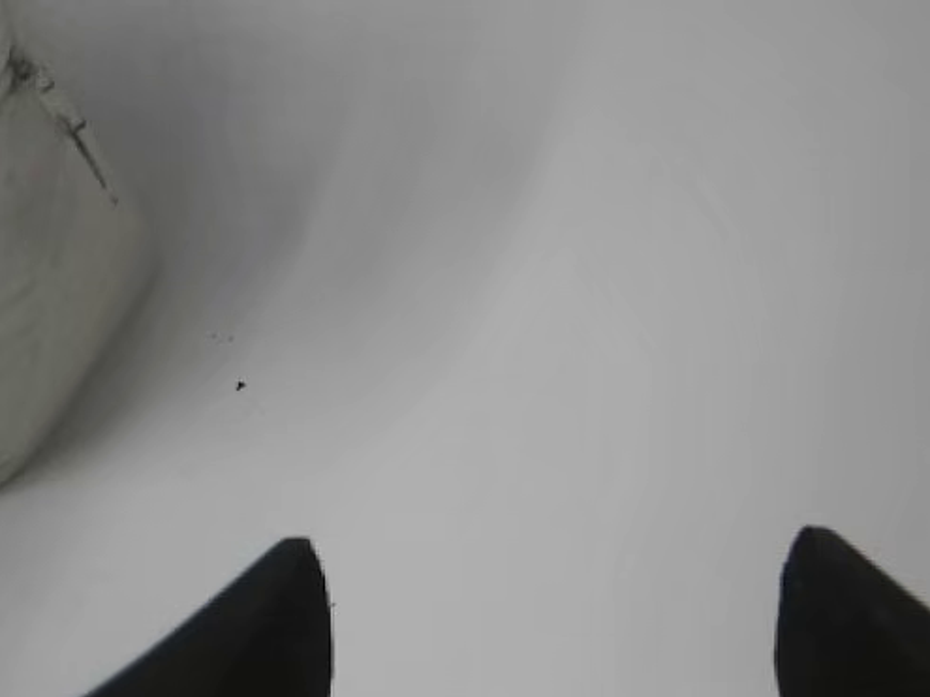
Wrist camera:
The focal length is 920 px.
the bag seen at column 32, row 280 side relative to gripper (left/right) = left
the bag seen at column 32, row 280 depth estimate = 10.5 inches
